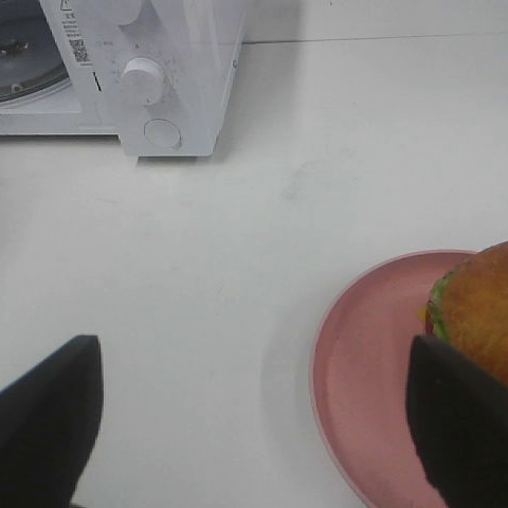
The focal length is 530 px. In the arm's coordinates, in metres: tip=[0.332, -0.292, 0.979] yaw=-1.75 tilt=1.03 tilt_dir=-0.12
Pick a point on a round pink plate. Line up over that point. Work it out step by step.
Round pink plate: at (367, 365)
Where the gripper would land: below the image
Offset right in the image: about 0.062 m
Offset up in the image: about 0.107 m
Image right, in the arm's axes = (cos(yaw), sin(yaw)) = (cos(-1.75), sin(-1.75)) = (-0.178, -0.984)
Image up, in the arm's axes = (-sin(yaw), cos(yaw)) = (0.984, -0.178)
Move = offset right * image right + offset up * image up = 0.062 * (-0.178, -0.984) + 0.107 * (0.984, -0.178) = (0.094, -0.080) m
Target = tip + move = (0.332, -0.292) + (0.094, -0.080) = (0.426, -0.372) m
Length of the move = sqrt(0.094^2 + (-0.080)^2) = 0.123 m
Lined up to begin with (within 0.02 m)? 0.123 >= 0.02, so no
